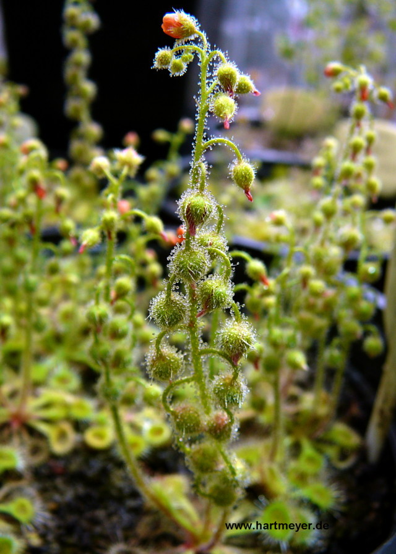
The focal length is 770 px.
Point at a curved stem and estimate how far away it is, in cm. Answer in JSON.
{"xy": [226, 143], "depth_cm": 8.3}
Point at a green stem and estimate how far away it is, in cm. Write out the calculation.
Location: (196, 351)
Edges: (190, 287), (206, 413)
Size in the image = √((206 - 190)² + (413 - 287)²) = 127 px
Physical size ≈ 1.5 cm
Distance from the camera = focal length · physical size / size in the image = 770 · 1.5 / 127 = 9.1 cm
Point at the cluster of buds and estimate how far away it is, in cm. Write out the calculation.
Location: (202, 293)
Edges: (187, 15), (217, 504)
Size in the image = √((217 - 187)² + (504 - 15)²) = 490 px
Physical size ≈ 5.6 cm
Distance from the camera = focal length · physical size / size in the image = 770 · 5.6 / 490 = 8.8 cm
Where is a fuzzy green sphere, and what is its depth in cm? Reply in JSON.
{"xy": [236, 338], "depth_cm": 8.6}
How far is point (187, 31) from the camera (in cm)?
8.2
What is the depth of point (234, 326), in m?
0.087
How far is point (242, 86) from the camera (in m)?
0.084
